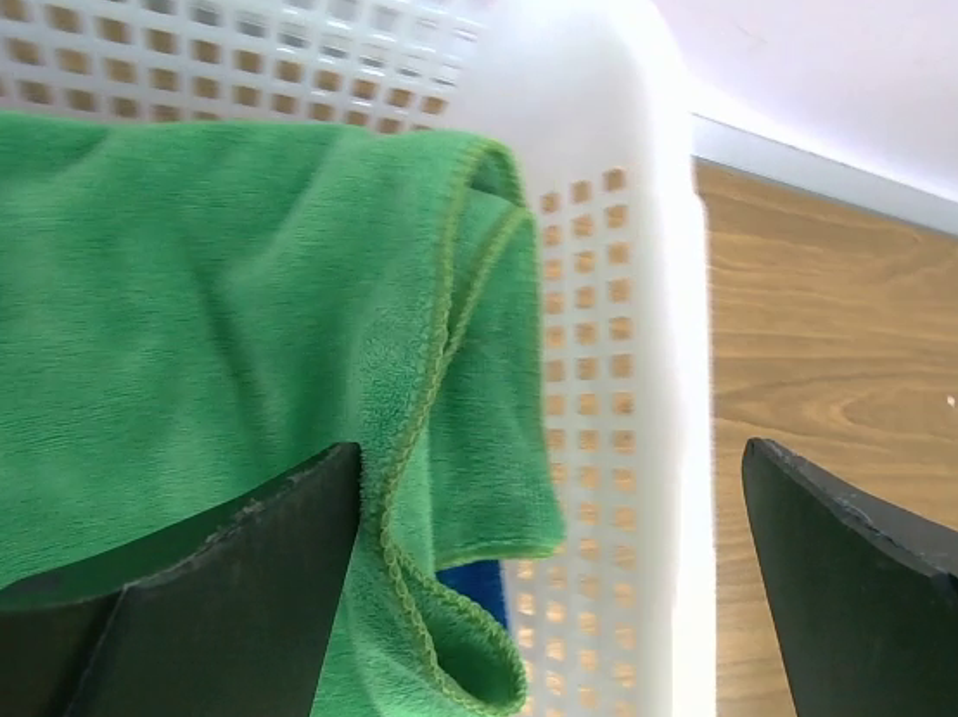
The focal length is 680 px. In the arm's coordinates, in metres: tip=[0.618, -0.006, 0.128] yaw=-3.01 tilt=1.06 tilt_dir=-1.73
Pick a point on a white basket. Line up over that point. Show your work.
White basket: pixel (611, 78)
Going straight down, the gripper lands at: (487, 449)
Gap right in the picture ≈ 0.024 m
Gap up in the picture ≈ 0.098 m
Picture right, in the arm's axes = (cos(yaw), sin(yaw)) = (cos(-3.01), sin(-3.01)) = (-0.991, -0.131)
Picture up, in the arm's axes = (-sin(yaw), cos(yaw)) = (0.131, -0.991)
Move = gap right · picture right + gap up · picture up = 0.024 · (-0.991, -0.131) + 0.098 · (0.131, -0.991) = (-0.011, -0.100) m
Target = tip + move = (0.618, -0.006) + (-0.011, -0.100) = (0.607, -0.106) m
Length of the move = √((-0.011)² + (-0.100)²) = 0.101 m
Lined up already (within 0.02 m)? 0.101 ≥ 0.02, so no
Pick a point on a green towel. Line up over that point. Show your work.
Green towel: pixel (225, 304)
Going straight down, the gripper lands at: (487, 449)
Gap right in the picture ≈ -0.065 m
Gap up in the picture ≈ 0.035 m
Picture right, in the arm's axes = (cos(yaw), sin(yaw)) = (cos(-3.01), sin(-3.01)) = (-0.991, -0.131)
Picture up, in the arm's axes = (-sin(yaw), cos(yaw)) = (0.131, -0.991)
Move = gap right · picture right + gap up · picture up = -0.065 · (-0.991, -0.131) + 0.035 · (0.131, -0.991) = (0.069, -0.026) m
Target = tip + move = (0.618, -0.006) + (0.069, -0.026) = (0.687, -0.032) m
Length of the move = √(0.069² + (-0.026)²) = 0.074 m
Lined up already (within 0.02 m)? 0.074 ≥ 0.02, so no
